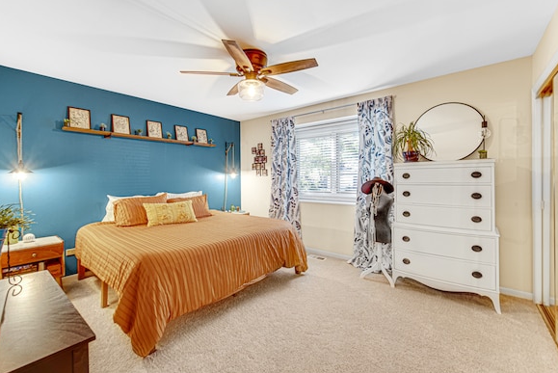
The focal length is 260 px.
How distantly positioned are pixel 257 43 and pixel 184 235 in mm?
1947

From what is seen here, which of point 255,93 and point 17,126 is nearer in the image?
point 255,93

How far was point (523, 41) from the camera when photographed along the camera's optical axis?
2.36 metres

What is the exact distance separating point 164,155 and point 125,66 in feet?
5.27

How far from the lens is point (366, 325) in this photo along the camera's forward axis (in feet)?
7.44

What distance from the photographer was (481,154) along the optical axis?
2.71 metres

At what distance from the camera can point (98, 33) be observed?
83.2 inches

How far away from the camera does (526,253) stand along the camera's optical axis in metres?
2.72

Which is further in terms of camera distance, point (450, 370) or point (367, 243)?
point (367, 243)

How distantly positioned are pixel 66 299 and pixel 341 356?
1763mm

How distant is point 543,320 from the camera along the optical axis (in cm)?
233

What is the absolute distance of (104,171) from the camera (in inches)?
138

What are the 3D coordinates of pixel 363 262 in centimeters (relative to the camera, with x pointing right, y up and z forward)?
(116, -104, 366)

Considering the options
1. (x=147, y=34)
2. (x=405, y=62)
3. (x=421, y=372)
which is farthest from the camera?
(x=405, y=62)

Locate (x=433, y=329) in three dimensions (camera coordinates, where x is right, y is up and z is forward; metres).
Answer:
(1.26, -1.16, 2.21)

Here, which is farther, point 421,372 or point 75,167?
point 75,167

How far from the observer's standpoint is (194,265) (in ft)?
7.23

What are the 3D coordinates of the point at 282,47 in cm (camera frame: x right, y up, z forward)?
(3, 127, 237)

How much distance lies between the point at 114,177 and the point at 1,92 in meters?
1.42

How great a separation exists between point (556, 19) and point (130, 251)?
3.68 meters

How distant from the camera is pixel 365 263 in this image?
11.9ft

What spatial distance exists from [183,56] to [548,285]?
4116 millimetres

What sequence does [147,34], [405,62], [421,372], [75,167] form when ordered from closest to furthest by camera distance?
[421,372], [147,34], [405,62], [75,167]
